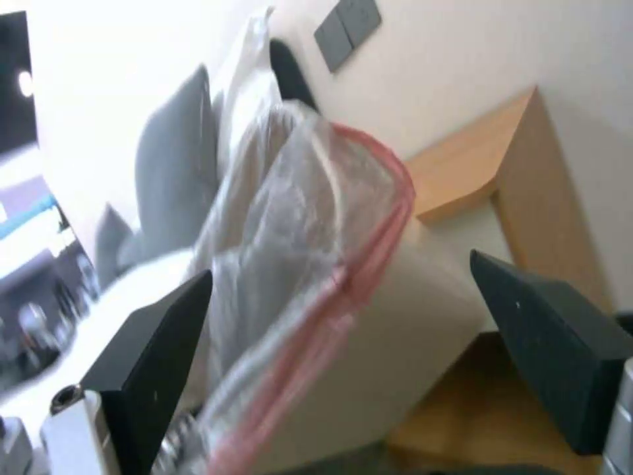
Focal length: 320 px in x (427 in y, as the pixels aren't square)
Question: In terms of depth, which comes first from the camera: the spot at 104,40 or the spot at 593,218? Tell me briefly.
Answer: Going with the spot at 593,218.

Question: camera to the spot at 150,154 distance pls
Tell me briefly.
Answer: The spot at 150,154 sits about 78.8 centimetres away.

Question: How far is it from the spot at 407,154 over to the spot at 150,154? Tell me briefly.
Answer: About 64.1 centimetres, straight-line.

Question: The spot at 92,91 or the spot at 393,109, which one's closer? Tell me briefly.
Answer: Looks like the spot at 393,109.

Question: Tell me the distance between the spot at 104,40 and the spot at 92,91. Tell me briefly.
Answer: Straight line: 29.4 centimetres.

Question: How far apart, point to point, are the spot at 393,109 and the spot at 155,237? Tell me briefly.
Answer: That's roughly 61.9 centimetres.

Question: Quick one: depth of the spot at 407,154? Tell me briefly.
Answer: About 80.7 centimetres from the camera.

